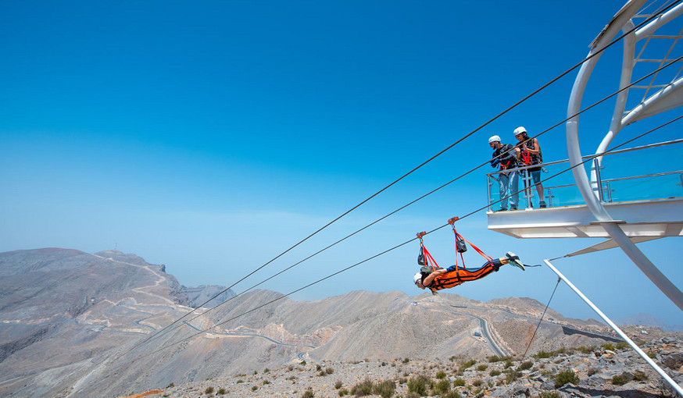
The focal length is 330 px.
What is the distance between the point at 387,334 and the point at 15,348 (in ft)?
286

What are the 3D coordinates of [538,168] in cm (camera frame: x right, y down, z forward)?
(589, -90, 975)

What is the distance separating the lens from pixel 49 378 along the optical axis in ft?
176

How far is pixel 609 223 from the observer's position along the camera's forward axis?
825 cm

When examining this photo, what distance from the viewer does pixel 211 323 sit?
75250 millimetres

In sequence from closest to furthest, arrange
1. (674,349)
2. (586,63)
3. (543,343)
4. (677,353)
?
1. (586,63)
2. (677,353)
3. (674,349)
4. (543,343)

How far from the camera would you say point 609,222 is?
27.0 feet

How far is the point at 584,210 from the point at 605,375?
607 centimetres

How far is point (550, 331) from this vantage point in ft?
118

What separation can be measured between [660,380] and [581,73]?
9.06 metres

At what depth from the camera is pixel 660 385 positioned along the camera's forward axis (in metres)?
9.07

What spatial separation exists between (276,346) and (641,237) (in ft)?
174

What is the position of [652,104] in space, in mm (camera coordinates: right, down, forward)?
(9550, -2912, 9969)

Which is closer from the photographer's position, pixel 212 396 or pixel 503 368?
pixel 503 368

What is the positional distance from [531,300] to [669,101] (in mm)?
68842

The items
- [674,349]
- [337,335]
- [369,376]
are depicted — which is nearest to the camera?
[674,349]

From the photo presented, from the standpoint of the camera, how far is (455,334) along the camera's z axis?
37.6 meters

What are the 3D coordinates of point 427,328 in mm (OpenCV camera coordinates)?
(10800, 16175, 40656)

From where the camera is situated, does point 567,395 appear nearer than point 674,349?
Yes

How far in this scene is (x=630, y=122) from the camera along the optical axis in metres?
11.0

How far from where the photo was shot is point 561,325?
134 ft

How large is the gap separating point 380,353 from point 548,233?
32.0 meters
